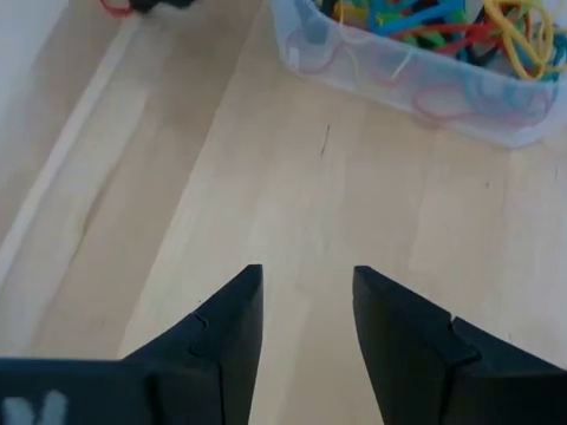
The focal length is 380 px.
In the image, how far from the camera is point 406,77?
0.731ft

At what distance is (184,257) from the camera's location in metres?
0.219

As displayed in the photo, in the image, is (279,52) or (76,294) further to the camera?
(279,52)

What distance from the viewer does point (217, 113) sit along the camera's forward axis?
0.250m

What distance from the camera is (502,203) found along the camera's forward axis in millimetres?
235

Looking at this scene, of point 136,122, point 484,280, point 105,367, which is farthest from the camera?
point 136,122

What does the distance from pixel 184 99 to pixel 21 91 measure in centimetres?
11.4

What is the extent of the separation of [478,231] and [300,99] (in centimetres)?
13.6

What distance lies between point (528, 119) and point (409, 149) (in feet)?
0.209

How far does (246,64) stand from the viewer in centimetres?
26.3

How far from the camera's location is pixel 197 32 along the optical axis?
27.1 cm

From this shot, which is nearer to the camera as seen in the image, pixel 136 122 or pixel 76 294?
pixel 76 294

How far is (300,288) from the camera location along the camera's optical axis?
0.215 metres

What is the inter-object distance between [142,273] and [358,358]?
0.128 m

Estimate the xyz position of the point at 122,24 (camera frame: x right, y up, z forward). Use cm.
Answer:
(-11.8, 13.8, 27.2)

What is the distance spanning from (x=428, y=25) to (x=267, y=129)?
0.116m

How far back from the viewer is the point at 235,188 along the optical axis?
23.3 cm

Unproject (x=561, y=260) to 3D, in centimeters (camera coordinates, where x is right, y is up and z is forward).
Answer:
(15.7, -2.7, 22.5)

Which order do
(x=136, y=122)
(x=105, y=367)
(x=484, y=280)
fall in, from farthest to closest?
(x=136, y=122), (x=484, y=280), (x=105, y=367)

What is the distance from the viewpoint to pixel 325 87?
0.258 m

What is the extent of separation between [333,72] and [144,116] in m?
0.127

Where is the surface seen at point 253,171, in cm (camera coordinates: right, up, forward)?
(-1.9, 2.5, 23.7)
